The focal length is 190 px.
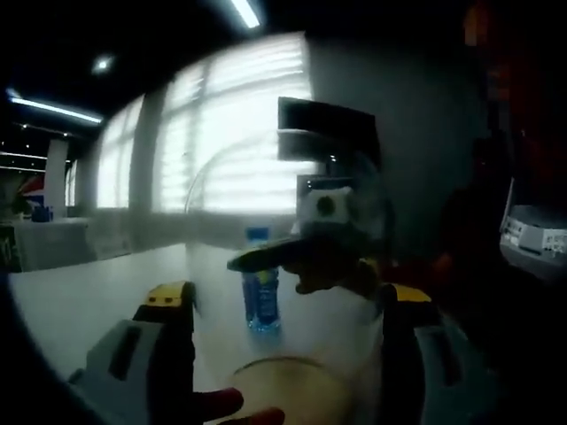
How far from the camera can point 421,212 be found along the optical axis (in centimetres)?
103.4

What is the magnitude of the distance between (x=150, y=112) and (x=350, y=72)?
8.495 feet

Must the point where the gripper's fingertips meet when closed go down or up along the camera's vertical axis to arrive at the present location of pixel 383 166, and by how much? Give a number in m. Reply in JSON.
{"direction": "up", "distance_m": 0.323}

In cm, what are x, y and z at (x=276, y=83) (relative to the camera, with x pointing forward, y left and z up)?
(143.6, 10.1, 110.9)

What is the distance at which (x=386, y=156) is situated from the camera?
3.689 ft

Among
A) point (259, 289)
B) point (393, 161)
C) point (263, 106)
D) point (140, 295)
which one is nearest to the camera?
point (259, 289)

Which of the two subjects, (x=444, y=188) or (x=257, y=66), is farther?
(x=257, y=66)

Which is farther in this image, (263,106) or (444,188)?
(263,106)

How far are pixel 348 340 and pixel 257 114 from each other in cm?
163.8

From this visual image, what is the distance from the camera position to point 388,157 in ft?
3.675

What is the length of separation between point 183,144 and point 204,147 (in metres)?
0.314

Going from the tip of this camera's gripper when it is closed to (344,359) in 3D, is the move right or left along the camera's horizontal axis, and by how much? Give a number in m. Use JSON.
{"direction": "right", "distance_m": 0.093}

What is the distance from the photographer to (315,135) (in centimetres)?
93.1

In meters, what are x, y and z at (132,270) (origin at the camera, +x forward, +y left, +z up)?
(0.527, 0.627, -0.259)

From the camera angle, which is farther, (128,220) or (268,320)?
(128,220)

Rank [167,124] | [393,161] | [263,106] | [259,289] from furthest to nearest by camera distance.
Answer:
[167,124] > [263,106] > [393,161] > [259,289]

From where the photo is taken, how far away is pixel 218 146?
1565mm

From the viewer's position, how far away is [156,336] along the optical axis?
0.049 meters

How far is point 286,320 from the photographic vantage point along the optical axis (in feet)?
1.163

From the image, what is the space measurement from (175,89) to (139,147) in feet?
3.050

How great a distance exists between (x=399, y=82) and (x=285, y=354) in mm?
1778

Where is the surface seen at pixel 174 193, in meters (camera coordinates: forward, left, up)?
(1.690, 1.182, 0.134)

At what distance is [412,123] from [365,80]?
524 millimetres

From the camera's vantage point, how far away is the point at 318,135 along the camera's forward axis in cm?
93.5

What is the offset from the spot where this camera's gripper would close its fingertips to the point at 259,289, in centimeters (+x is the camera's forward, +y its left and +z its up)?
(18.3, 4.9, -9.8)

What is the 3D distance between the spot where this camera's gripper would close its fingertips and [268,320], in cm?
25.6

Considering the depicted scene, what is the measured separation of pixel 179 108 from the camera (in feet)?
5.691
